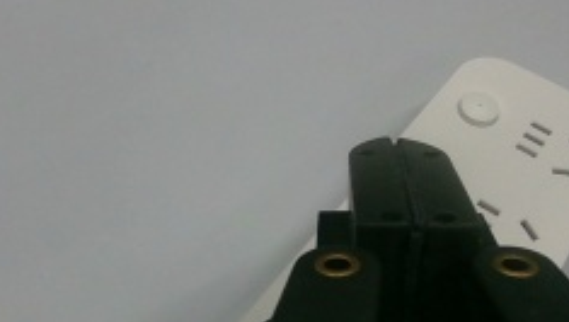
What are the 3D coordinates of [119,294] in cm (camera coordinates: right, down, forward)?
(-5.5, 4.6, 18.3)

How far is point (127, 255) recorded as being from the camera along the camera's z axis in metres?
0.192

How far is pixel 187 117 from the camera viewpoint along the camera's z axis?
23.2 cm

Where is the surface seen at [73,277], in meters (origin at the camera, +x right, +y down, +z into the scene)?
(-0.072, 0.041, 0.188)

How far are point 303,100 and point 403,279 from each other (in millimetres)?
161

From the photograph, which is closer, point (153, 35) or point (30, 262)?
point (30, 262)

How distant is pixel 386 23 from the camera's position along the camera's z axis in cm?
26.7

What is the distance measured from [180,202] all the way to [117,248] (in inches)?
1.09

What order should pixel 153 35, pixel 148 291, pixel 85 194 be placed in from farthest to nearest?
pixel 153 35
pixel 85 194
pixel 148 291

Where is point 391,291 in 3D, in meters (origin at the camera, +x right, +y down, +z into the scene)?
(0.017, 0.021, 0.081)

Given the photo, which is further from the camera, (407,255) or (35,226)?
(35,226)

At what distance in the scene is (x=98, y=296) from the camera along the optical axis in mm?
183

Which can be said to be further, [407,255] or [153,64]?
[153,64]

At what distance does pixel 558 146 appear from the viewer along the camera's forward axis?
0.175 meters

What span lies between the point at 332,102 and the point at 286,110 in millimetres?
21

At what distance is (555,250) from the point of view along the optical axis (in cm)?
15.1

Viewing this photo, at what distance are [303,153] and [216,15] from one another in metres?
0.097

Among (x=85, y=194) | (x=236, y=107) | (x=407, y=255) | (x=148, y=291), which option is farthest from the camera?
(x=236, y=107)

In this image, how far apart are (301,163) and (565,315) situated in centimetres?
15.7

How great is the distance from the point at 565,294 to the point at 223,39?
0.220m

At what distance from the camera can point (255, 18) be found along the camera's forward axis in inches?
10.67

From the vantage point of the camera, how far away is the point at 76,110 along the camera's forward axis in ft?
0.775

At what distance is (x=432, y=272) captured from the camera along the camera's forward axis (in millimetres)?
80
